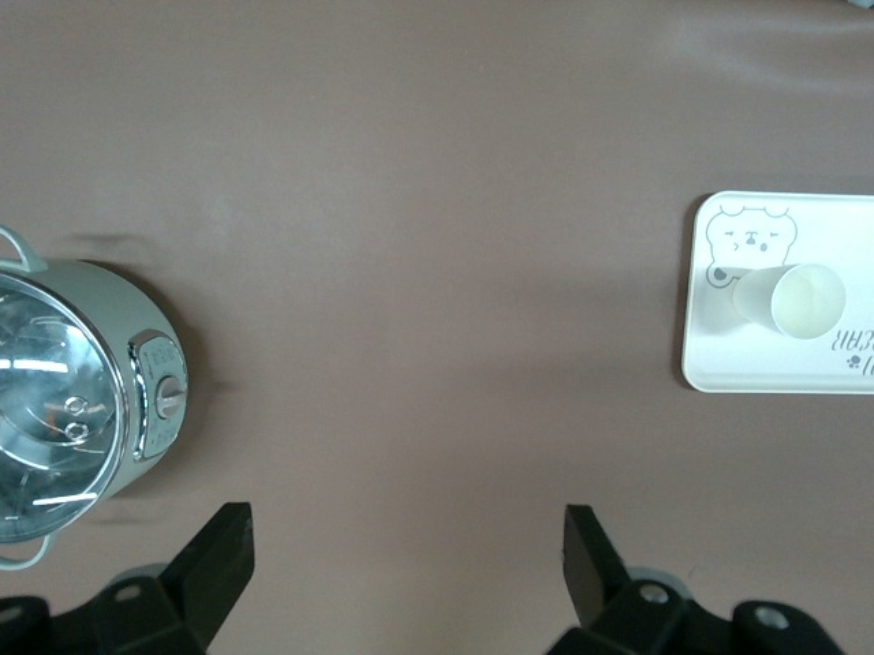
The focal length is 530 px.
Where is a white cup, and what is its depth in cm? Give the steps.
Pixel: (799, 299)
Edges: (790, 265), (790, 336)
Size in pixels = 336 - 265 = 71 px
True size ≈ 7.1 cm
Distance from the camera = focal length · true size / size in pixels = 530 · 7.1 / 71 = 53.0 cm
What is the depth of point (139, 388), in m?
0.462
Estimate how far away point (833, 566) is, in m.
0.643
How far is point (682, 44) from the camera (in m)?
0.551
